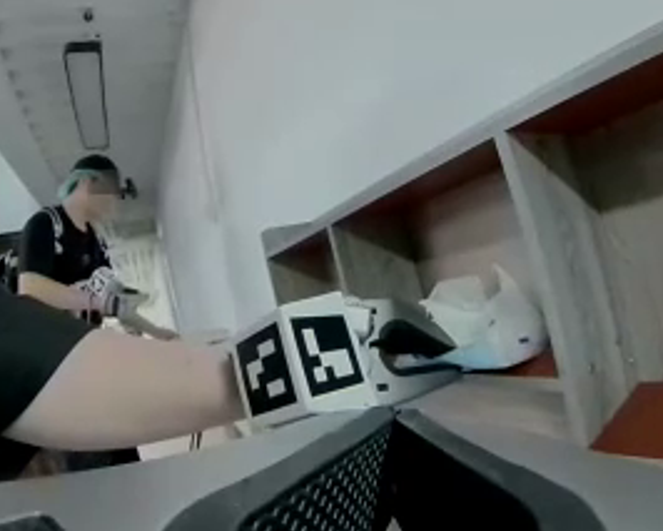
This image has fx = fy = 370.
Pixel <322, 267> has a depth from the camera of 2.7 feet.
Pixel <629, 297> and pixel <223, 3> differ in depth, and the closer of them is pixel <629, 297>.
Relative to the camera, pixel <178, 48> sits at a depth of 6.5 feet.
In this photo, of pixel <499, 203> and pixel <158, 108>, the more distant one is pixel <158, 108>.
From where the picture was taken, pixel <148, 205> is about 13.4 feet away.
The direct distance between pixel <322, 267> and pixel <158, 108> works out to 7.8 feet.
